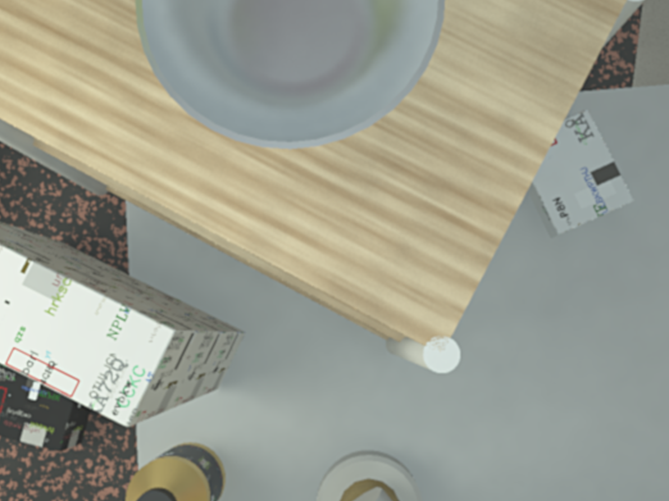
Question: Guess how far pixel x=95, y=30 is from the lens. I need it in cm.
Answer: 37.0 centimetres

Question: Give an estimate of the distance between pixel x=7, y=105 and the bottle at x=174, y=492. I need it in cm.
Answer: 31.9 centimetres

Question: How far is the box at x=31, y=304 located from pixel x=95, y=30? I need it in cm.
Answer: 14.7 centimetres

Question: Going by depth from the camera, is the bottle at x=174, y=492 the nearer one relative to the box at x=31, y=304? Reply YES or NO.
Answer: NO

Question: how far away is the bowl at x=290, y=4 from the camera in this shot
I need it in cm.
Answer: 36.6 centimetres

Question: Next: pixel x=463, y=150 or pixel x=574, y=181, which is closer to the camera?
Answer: Pixel x=463, y=150

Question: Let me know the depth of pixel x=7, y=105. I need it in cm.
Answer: 36.7 centimetres

